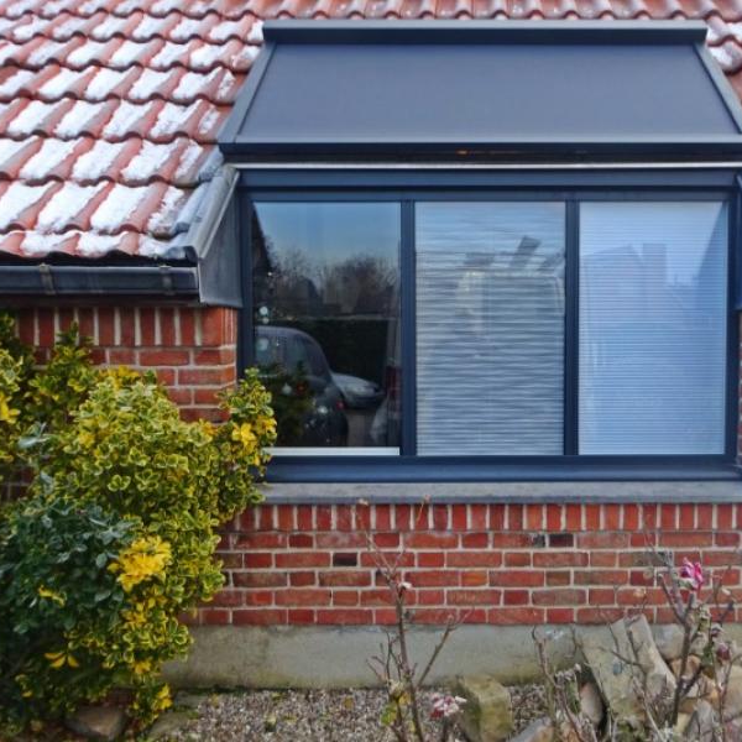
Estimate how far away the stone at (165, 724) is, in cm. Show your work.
Edges: (146, 741), (190, 713)
Actual size: about 25.9 cm
Apparent size = sqrt((190 - 146)^2 + (741 - 713)^2) = 52 px
Focal length: about 710 px
Depth = focal length * actual size / apparent size = 710 * 25.9 / 52 = 353.6 cm
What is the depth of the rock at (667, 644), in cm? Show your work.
Edges: (667, 624), (667, 660)
Actual size: about 17.6 cm
Apparent size = 660 - 624 = 36 px
Depth = focal length * actual size / apparent size = 710 * 17.6 / 36 = 347.1 cm
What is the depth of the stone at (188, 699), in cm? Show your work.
Edges: (173, 698), (205, 701)
Actual size: about 16.6 cm
Apparent size = sqrt((205 - 173)^2 + (701 - 698)^2) = 32 px
Depth = focal length * actual size / apparent size = 710 * 16.6 / 32 = 368.3 cm
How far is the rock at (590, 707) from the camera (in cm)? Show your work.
Edges: (585, 683), (596, 727)
Actual size: about 21.1 cm
Apparent size = sqrt((596 - 585)^2 + (727 - 683)^2) = 45 px
Depth = focal length * actual size / apparent size = 710 * 21.1 / 45 = 332.9 cm
